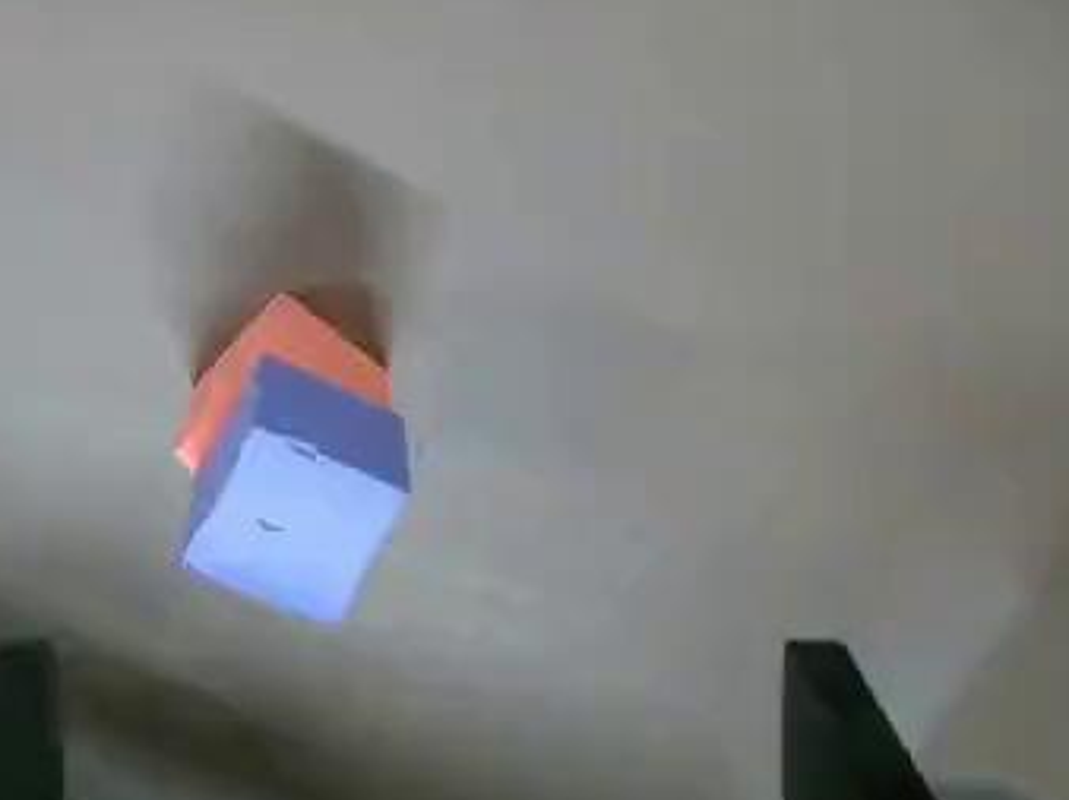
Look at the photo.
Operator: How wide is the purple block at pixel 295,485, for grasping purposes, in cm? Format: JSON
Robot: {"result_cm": 6.6}
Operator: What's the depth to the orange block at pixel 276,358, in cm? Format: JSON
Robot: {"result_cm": 45.8}
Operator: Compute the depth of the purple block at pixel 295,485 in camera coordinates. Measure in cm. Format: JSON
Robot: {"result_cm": 40.9}
